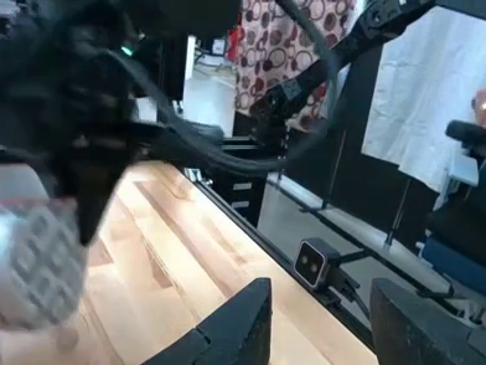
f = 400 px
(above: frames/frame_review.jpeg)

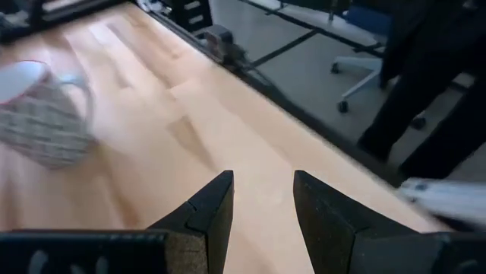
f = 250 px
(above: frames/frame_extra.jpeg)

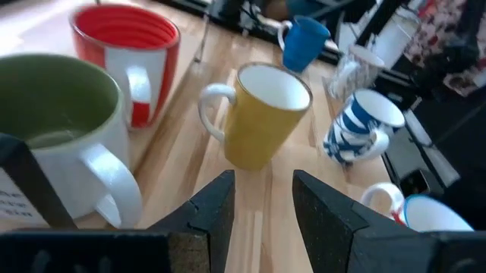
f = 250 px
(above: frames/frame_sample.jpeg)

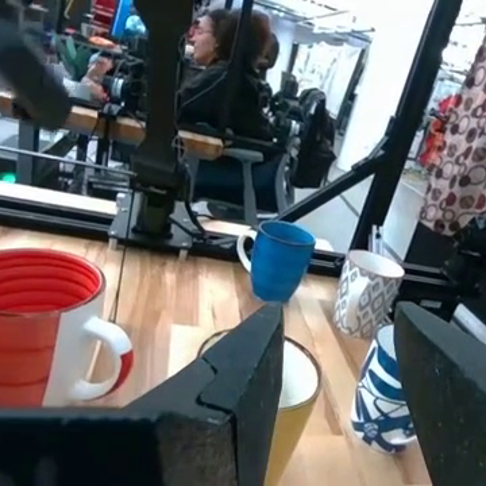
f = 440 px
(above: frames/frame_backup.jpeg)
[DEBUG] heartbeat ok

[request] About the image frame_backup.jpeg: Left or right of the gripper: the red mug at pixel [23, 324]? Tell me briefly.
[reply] That's left.
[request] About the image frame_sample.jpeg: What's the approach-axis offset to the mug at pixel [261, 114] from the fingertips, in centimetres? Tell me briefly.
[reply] Around 16.0cm forward.
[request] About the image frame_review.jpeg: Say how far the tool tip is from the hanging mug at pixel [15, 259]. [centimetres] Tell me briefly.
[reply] Around 22.5cm, I'd say.
